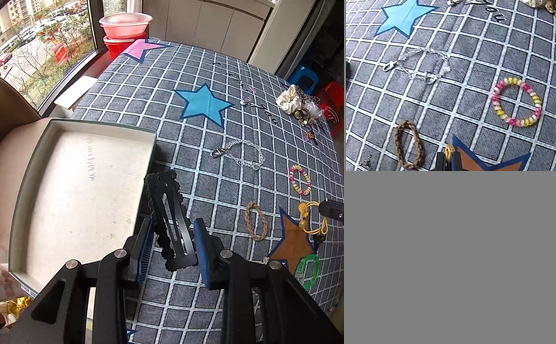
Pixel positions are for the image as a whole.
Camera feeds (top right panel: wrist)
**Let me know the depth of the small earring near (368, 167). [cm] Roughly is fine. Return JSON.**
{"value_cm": 21}

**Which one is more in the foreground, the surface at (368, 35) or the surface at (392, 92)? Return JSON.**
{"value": "surface at (392, 92)"}

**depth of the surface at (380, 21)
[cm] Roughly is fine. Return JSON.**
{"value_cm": 32}

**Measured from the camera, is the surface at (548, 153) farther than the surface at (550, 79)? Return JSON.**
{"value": false}

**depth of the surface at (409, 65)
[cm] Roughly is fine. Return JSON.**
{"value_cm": 27}

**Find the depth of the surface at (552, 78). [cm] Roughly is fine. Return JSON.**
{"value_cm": 23}

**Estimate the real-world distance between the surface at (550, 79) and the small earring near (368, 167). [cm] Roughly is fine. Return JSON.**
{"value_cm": 31}

